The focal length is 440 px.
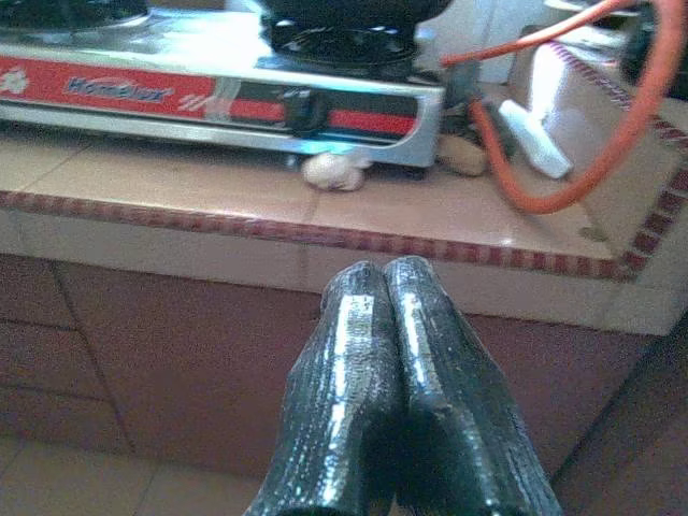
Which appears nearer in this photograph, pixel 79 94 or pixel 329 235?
pixel 329 235

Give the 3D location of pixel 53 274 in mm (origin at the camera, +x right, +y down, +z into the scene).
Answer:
(-345, 27, 516)

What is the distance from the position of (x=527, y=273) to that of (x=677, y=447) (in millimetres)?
224

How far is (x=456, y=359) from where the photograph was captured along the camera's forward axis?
64mm

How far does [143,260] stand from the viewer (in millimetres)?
411

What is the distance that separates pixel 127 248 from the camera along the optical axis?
0.405 m

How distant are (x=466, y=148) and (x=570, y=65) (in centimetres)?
19.7

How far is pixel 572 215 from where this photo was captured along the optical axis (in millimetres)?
424

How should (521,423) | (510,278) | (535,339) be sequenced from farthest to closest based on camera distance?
(535,339)
(510,278)
(521,423)

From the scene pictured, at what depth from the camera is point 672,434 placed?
0.404 metres

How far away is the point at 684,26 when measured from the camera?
0.316 meters

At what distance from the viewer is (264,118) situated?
433 millimetres

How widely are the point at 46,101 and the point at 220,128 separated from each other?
0.612 feet

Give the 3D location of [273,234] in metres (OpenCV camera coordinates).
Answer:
(-0.060, -0.015, 0.379)

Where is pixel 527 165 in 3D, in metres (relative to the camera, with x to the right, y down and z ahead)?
(0.219, -0.103, 0.512)

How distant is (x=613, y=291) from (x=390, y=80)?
0.284 metres

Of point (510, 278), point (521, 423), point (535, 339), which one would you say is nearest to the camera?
point (521, 423)

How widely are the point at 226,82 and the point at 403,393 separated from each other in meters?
0.432

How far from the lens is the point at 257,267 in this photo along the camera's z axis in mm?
401

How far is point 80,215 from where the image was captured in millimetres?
389

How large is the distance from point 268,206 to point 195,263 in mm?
88

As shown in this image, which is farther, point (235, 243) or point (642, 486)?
point (642, 486)

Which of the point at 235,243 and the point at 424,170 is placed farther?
the point at 424,170
